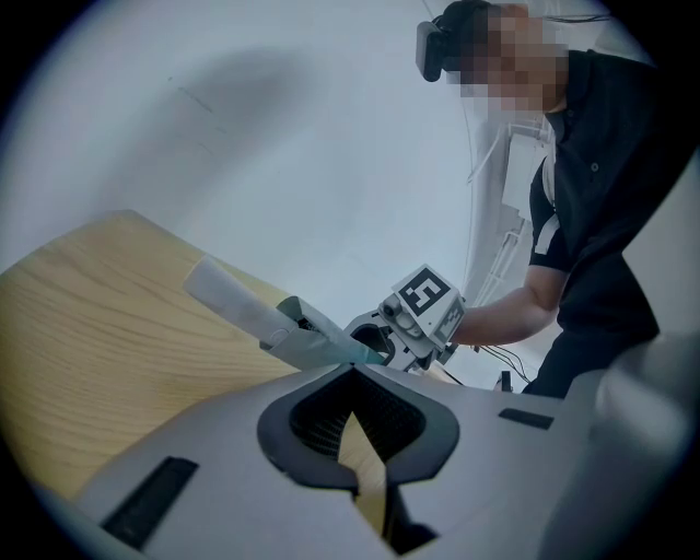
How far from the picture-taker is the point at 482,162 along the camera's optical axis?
991 millimetres

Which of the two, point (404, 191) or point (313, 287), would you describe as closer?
point (313, 287)

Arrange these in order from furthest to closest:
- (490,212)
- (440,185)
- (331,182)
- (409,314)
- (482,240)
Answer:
(482,240)
(490,212)
(440,185)
(331,182)
(409,314)

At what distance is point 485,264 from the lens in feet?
10.404

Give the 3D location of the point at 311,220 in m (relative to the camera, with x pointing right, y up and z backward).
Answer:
(-0.117, 0.176, -0.462)

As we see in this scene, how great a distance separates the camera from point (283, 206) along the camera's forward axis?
1.290 feet

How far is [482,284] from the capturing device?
331.9 cm

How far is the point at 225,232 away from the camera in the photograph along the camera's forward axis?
0.328 metres

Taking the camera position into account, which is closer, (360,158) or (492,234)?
(360,158)

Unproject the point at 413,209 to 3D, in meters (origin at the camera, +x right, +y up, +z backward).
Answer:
(0.310, 0.349, -0.748)

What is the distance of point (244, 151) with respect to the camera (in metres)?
0.270

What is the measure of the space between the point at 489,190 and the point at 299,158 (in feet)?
7.847

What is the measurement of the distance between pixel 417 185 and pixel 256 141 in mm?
674

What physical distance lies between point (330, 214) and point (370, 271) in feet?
1.111

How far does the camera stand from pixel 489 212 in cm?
197.5

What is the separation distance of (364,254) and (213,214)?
526 mm

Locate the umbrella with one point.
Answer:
(275,322)

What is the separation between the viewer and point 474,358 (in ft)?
14.221
